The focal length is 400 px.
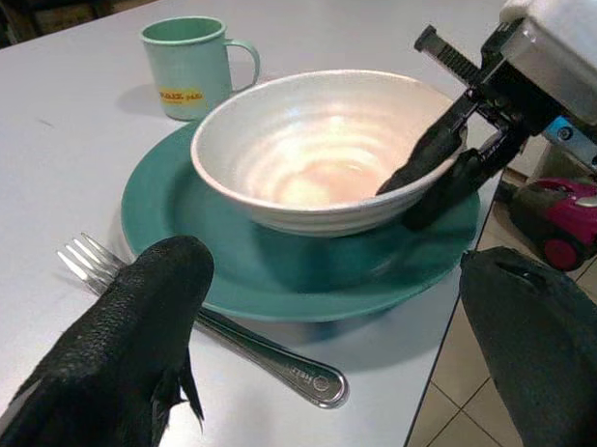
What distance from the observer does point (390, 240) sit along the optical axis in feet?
0.787

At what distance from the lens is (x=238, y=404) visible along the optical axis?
7.24 inches

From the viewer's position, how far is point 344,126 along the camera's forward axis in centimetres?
27.3

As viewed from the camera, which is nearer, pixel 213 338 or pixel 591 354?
pixel 591 354

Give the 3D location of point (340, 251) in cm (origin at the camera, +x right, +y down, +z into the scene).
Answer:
(2.5, 1.7, 23.8)

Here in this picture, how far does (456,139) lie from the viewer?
193 mm

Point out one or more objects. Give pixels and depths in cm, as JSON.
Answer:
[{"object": "fork", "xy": [221, 329], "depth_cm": 21.0}]

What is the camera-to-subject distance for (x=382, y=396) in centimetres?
18.5

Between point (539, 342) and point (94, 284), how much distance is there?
0.770ft

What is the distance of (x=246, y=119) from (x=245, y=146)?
18 mm

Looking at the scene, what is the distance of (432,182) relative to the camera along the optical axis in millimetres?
192

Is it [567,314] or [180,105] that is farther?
[180,105]

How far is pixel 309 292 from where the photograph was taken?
21.9 centimetres

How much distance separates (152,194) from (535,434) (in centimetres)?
24.2

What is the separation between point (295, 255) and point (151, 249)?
0.159 meters

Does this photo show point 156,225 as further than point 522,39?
Yes

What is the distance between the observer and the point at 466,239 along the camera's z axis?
20.9cm

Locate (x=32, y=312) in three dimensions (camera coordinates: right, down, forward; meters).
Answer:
(-0.154, 0.052, 0.225)
